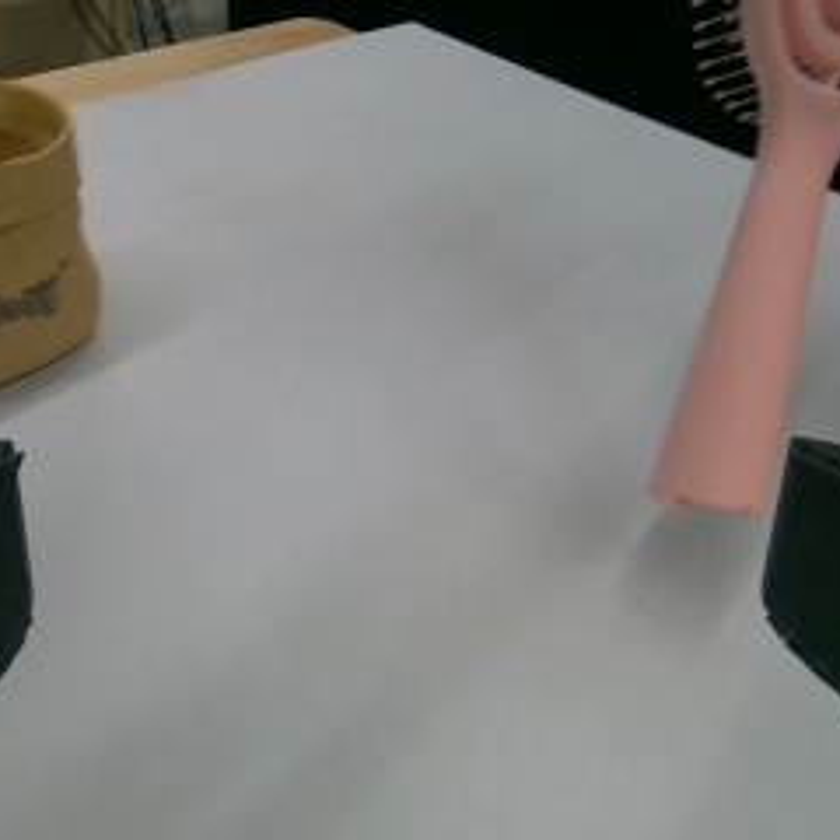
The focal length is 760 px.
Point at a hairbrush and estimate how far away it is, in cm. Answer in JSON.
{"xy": [813, 85], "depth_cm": 19.7}
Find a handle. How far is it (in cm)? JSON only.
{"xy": [726, 435], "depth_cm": 20.1}
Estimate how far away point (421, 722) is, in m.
0.186
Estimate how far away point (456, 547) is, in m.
0.227
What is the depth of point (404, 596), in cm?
21.3
